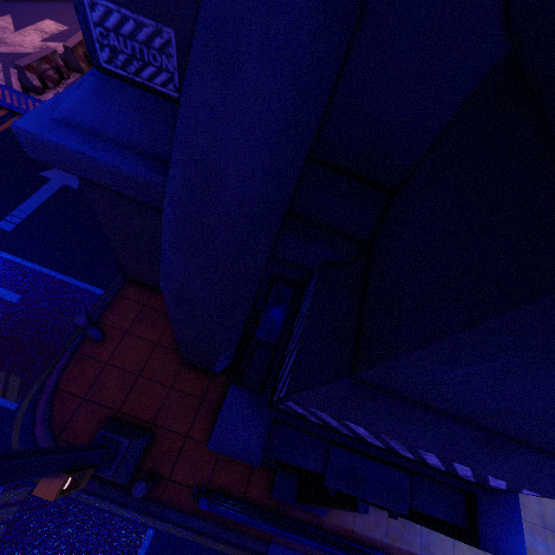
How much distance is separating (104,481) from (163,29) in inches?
257

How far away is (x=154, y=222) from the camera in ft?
14.3

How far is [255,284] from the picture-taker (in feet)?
10.4

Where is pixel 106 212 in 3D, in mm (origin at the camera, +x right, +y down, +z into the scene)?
(-2816, -1062, 4562)

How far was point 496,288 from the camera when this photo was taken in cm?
128

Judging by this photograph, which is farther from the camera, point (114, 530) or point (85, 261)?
point (85, 261)

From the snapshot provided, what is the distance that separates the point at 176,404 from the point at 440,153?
5.95 m

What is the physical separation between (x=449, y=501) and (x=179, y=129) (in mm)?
5251

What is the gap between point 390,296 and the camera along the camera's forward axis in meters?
2.29

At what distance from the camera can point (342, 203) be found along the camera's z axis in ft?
10.8

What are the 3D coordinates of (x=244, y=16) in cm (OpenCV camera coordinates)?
(-23, -187, 199)

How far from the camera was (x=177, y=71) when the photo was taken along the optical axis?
284 centimetres

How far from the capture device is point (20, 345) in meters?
5.66

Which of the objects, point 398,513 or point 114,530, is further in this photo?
point 114,530

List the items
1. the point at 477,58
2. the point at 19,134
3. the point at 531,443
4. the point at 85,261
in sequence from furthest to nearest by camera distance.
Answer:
1. the point at 85,261
2. the point at 19,134
3. the point at 531,443
4. the point at 477,58

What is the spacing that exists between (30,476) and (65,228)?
6.52 m

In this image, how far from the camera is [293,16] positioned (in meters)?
1.96

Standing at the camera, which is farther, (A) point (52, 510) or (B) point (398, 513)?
(A) point (52, 510)

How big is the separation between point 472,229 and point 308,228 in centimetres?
191

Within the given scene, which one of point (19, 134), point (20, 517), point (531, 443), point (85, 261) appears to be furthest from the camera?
point (85, 261)

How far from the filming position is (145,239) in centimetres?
489

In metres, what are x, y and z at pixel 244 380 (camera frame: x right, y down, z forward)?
(-0.47, 1.44, 3.89)

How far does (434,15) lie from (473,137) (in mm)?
919
